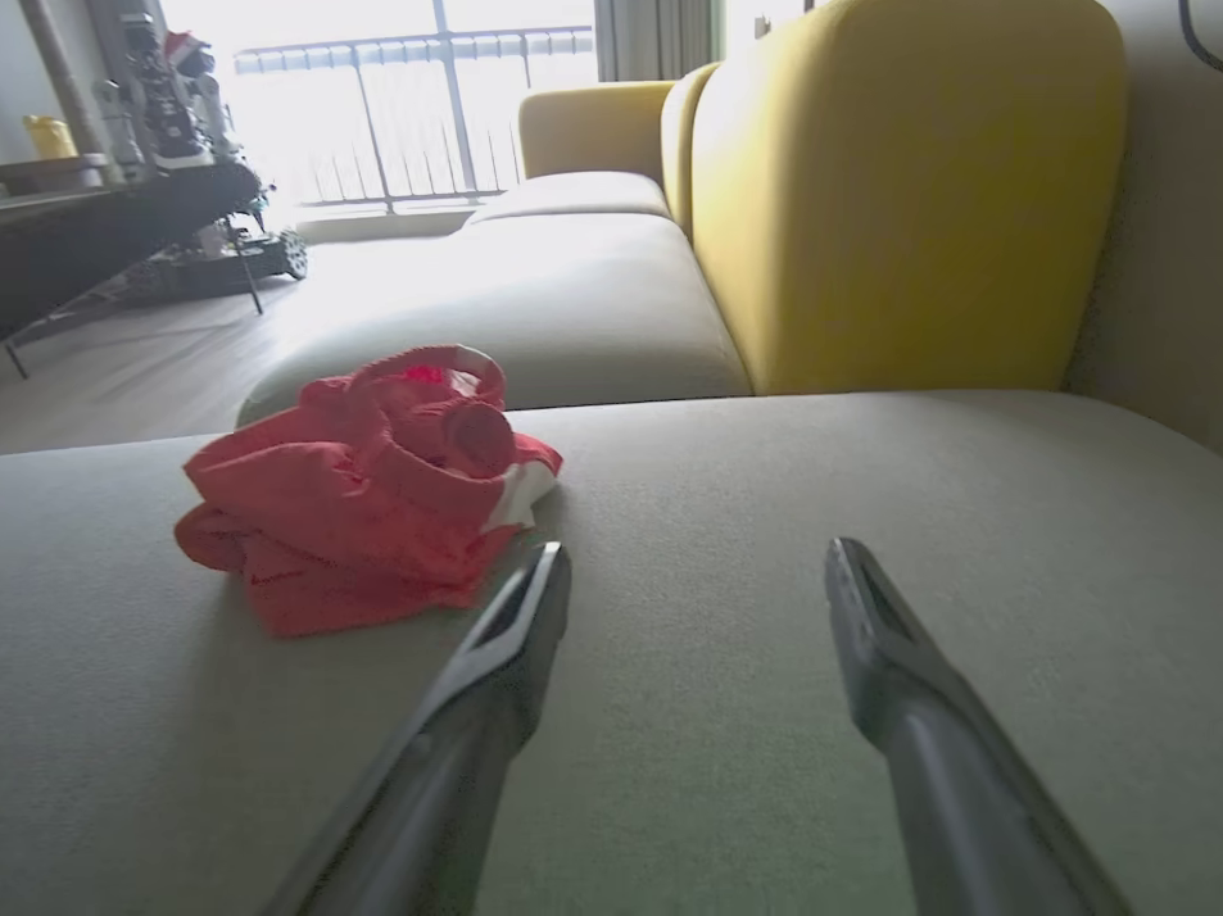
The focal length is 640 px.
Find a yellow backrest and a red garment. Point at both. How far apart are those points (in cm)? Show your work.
Yellow backrest: at (910, 131), depth ≈ 51.0 cm
Red garment: at (368, 490), depth ≈ 25.3 cm
Offset in the image plane ≈ 41.1 cm
Depth offset = 51.0 - 25.3 = 25.7 cm
Distance = sqrt(offset in the image plane^2 + depth offset^2) = sqrt(41.1^2 + 25.7^2) = 48.5 cm
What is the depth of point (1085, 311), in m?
0.575
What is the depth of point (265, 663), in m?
0.259
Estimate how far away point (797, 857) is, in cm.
19.3
